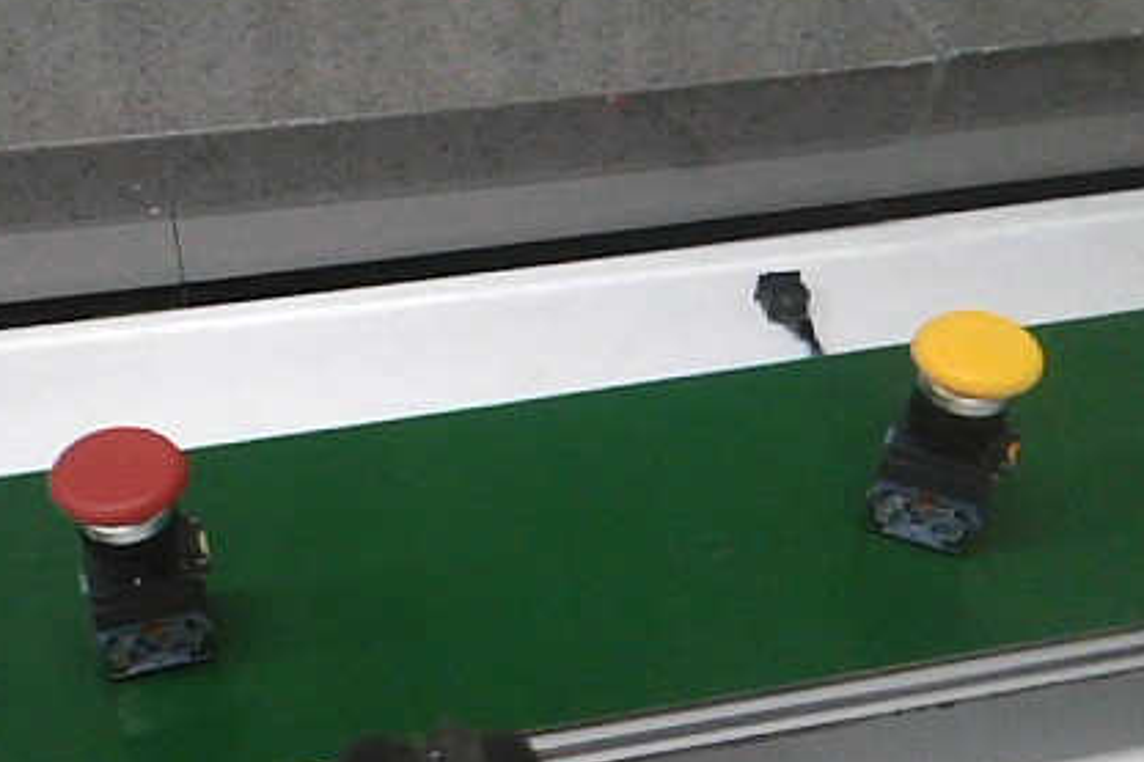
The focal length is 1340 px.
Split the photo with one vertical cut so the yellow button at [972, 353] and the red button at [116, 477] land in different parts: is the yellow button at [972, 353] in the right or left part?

right

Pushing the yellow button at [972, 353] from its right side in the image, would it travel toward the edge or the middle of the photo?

the middle

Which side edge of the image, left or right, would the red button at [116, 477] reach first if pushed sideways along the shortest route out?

left

